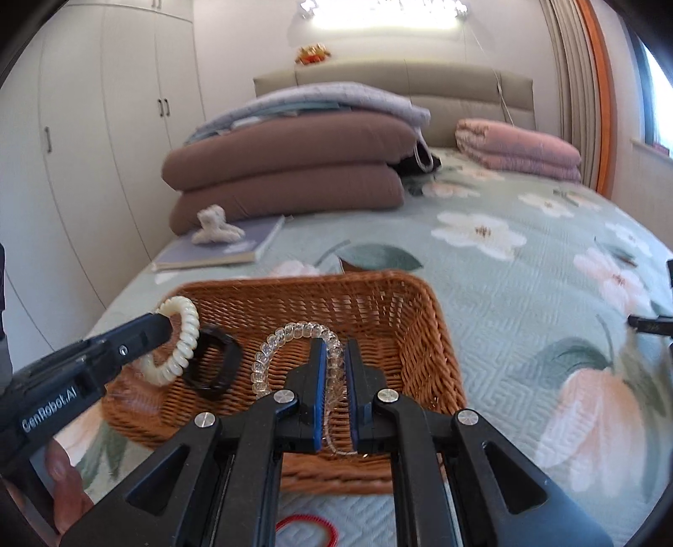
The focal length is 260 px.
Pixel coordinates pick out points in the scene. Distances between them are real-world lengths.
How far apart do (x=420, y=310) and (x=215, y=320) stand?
0.226m

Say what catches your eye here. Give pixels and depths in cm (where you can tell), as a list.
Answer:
- clear spiral hair tie [273, 349]
- floral bedspread [526, 294]: 27.9 cm

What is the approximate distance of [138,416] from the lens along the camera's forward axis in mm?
160

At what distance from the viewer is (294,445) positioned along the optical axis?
2.58 inches

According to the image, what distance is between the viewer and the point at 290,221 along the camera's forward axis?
0.563 meters

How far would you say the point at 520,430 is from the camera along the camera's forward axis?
0.487 ft

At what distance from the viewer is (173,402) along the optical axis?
19.9cm

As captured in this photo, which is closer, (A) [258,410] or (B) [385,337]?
(A) [258,410]

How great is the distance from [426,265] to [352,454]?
0.925 feet

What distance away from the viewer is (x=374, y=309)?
0.250 metres

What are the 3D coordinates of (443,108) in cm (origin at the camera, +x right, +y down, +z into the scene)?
(65.8, -104.6, 122.5)

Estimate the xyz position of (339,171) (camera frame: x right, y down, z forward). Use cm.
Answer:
(0.9, -24.1, 53.6)

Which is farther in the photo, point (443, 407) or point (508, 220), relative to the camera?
point (508, 220)

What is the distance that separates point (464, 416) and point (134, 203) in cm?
153.0

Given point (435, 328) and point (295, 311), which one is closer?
point (435, 328)

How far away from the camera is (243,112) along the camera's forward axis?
0.554 metres

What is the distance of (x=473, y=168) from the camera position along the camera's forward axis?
92.1cm

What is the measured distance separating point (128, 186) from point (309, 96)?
1110 mm
